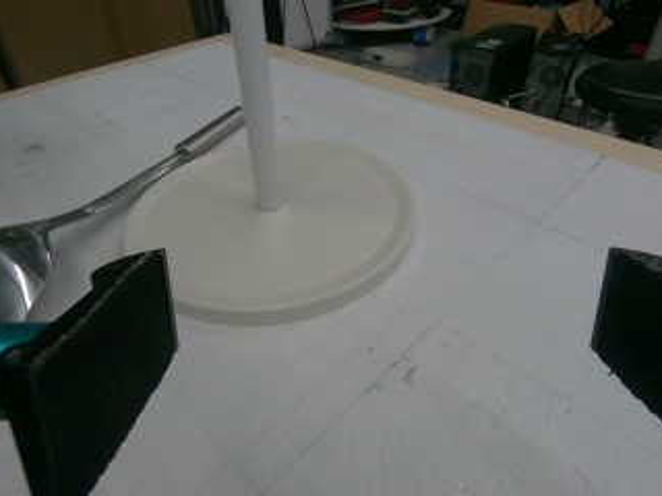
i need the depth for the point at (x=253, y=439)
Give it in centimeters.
20.4 cm
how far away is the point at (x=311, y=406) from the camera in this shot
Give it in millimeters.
215 mm
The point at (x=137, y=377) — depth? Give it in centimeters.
7.7 cm
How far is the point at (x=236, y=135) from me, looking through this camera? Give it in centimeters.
45.2 cm
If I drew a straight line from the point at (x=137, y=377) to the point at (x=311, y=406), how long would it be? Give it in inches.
5.9 in
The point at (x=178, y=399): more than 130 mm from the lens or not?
yep
